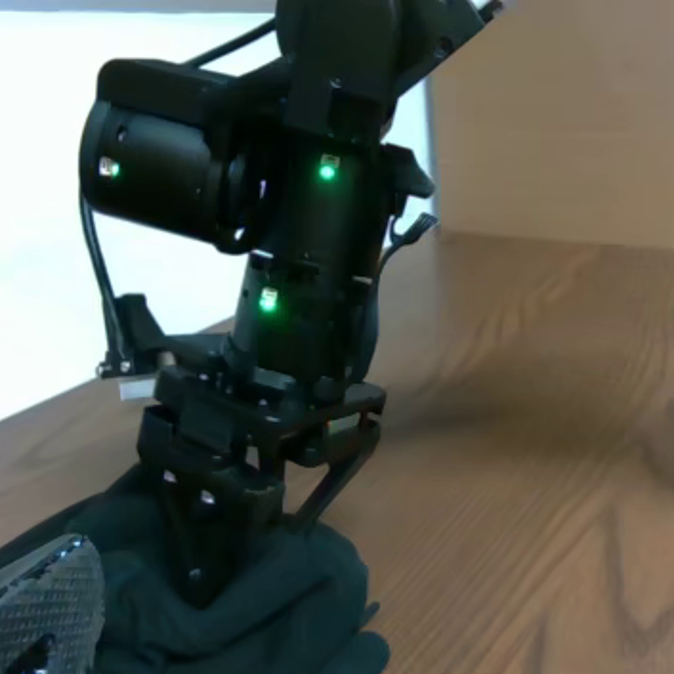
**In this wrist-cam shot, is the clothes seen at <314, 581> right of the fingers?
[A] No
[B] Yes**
[A] No

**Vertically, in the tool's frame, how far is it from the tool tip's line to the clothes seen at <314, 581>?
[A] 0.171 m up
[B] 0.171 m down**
[B] 0.171 m down

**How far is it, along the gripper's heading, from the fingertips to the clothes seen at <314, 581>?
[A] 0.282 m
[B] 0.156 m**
[B] 0.156 m

